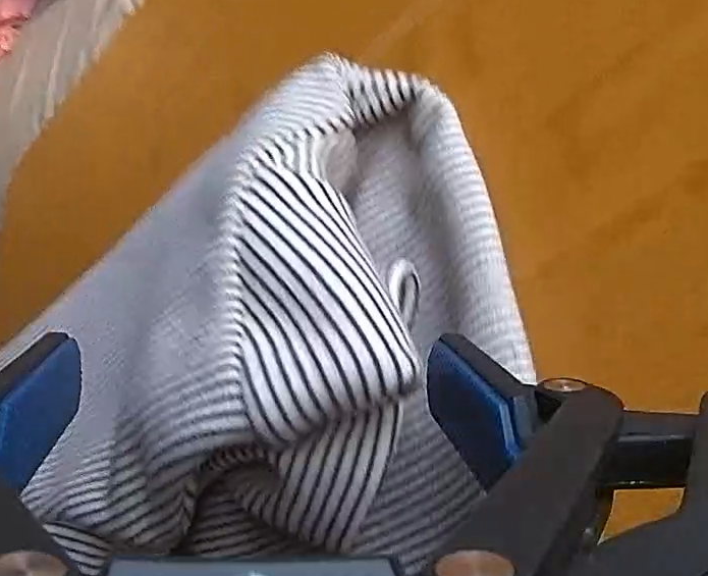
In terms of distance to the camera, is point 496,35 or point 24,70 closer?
point 496,35

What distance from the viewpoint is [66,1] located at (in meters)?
1.059

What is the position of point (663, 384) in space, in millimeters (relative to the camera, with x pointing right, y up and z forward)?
(76, -25, 174)

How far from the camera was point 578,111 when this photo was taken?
0.216 meters

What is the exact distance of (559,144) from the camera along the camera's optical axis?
0.219 metres

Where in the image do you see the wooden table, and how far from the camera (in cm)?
(651,49), 20.1 cm

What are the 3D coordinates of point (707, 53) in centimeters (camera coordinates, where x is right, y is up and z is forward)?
(9.9, 6.0, 18.7)

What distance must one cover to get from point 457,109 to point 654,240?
0.313ft

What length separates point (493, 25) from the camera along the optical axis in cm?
25.4

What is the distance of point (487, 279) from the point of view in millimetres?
211

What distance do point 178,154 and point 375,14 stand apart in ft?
0.511

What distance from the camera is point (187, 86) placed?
1.426 ft

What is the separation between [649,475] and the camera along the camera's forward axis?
91 mm

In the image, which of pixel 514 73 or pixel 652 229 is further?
pixel 514 73

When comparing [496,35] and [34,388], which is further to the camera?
[496,35]

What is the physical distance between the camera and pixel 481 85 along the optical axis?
0.824 ft

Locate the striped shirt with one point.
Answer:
(325, 294)

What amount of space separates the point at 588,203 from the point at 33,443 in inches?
6.27

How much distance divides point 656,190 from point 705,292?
0.033m
